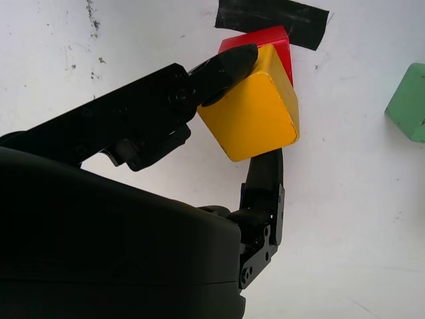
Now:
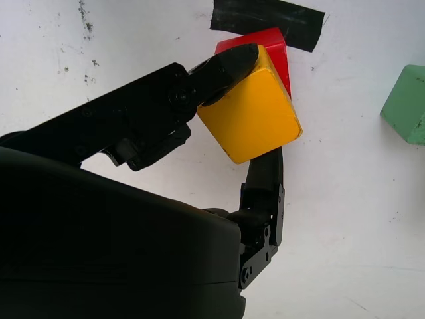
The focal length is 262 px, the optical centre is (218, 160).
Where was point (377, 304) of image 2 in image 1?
[380, 305]
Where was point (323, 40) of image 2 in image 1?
[327, 38]
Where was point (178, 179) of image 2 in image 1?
[182, 176]
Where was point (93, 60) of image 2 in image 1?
[99, 58]
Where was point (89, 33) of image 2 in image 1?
[96, 31]
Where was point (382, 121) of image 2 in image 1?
[386, 120]
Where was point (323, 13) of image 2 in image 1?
[327, 12]
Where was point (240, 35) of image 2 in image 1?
[245, 33]
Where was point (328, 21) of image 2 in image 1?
[332, 20]
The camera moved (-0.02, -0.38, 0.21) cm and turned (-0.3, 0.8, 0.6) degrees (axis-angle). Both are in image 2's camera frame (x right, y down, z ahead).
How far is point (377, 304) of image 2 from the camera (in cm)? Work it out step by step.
Match in image 1: (380, 305)
Lens distortion: small
With the camera's turn undone = (380, 305) rotated by (0.3, -0.8, -0.6) degrees = (376, 300)
Parallax in y = 300 - 304 = -4 px, too small to triangulate
Depth by eye: about 42.9 cm
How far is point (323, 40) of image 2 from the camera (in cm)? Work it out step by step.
Match in image 1: (327, 38)
Lens distortion: small
With the camera's turn undone = (327, 38) rotated by (0.3, -0.8, -0.6) degrees = (322, 36)
Parallax in y = 36 - 40 = -4 px, too small to triangulate
Depth by eye: about 21.0 cm
